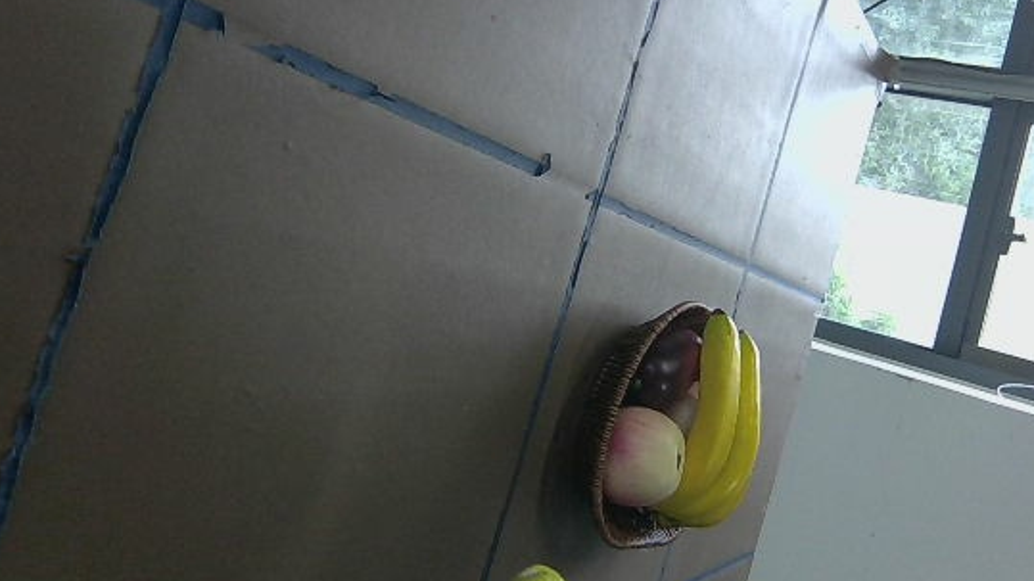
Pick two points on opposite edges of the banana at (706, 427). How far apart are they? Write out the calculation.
Actual size ~ 16.6 cm
Endpoints: (685, 507), (734, 326)
Size in pixels = sqrt((734 - 685)**2 + (507 - 326)**2) = 188 px
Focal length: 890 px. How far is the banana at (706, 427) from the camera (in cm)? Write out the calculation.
Distance from the camera = focal length * actual size / size in pixels = 890 * 16.6 / 188 = 78.6 cm
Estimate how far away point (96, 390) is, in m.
0.371
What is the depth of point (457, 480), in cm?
61.7
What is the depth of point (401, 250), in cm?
51.9
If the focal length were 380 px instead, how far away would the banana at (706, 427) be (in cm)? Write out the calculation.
Distance from the camera = focal length * actual size / size in pixels = 380 * 16.6 / 188 = 33.6 cm
